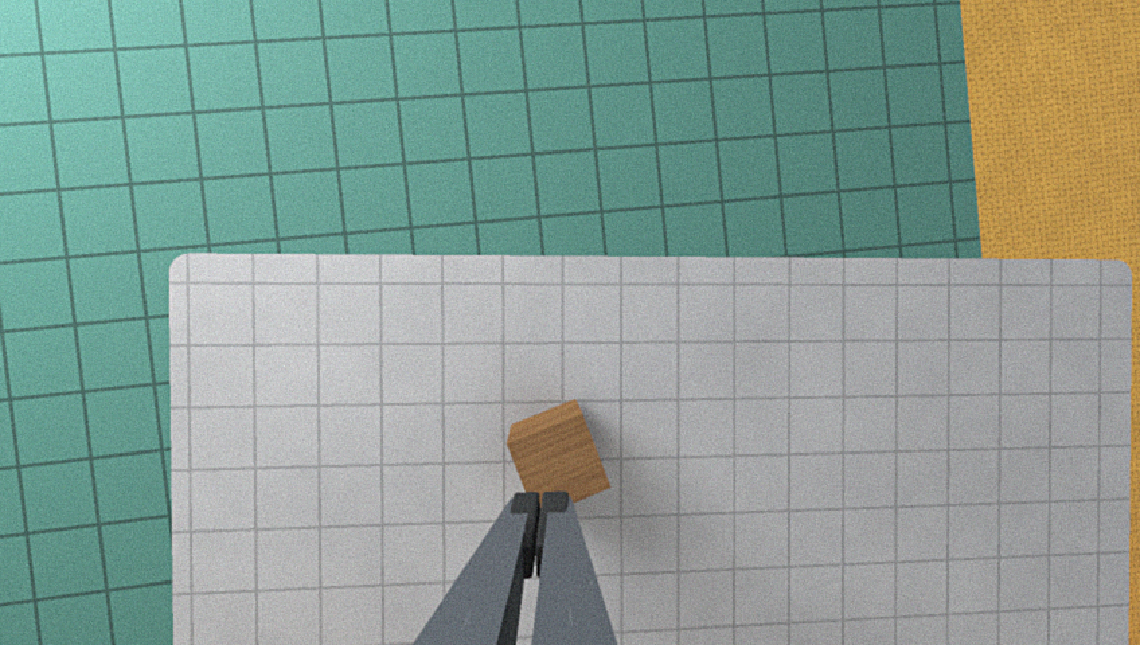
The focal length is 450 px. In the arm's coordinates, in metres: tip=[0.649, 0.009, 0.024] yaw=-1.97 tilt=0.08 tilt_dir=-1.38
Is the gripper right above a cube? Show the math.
Cube: at (557, 453)
Spot straight below the gripper: (540, 469)
Offset right in the image ≈ 0.007 m
Offset up in the image ≈ 0.006 m
Image right, in the arm's axes = (cos(yaw), sin(yaw)) = (cos(-1.97), sin(-1.97)) = (-0.389, -0.921)
Image up, in the arm's axes = (-sin(yaw), cos(yaw)) = (0.921, -0.389)
Move = offset right * image right + offset up * image up = 0.007 * (-0.389, -0.921) + 0.006 * (0.921, -0.389) = (0.003, -0.009) m
Target = tip + move = (0.649, 0.009) + (0.003, -0.009) = (0.652, 0.000) m
Distance to move = sqrt(0.003^2 + (-0.009)^2) = 0.009 m
Lined up (within 0.02 m)? 0.009 < 0.02, so yes
